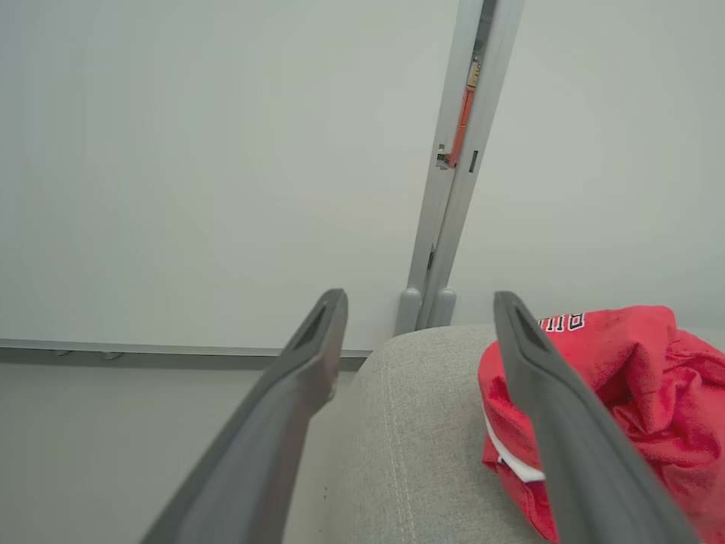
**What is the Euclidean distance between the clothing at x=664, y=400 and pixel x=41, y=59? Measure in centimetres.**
74.0 cm

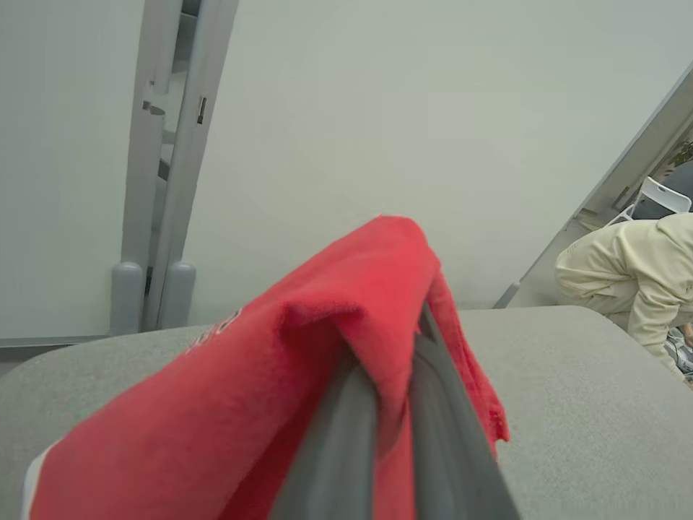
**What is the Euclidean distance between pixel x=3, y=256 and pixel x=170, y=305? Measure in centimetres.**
21.3 cm

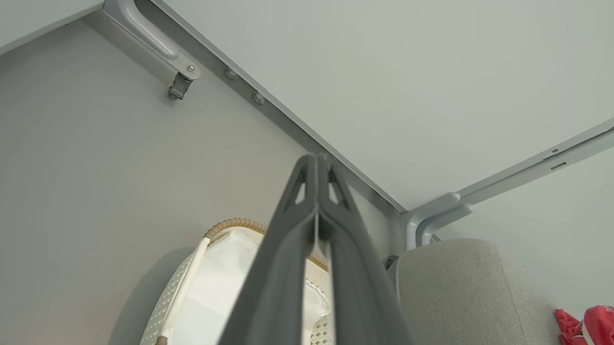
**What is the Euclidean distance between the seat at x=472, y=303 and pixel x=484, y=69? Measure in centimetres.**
47.7 cm

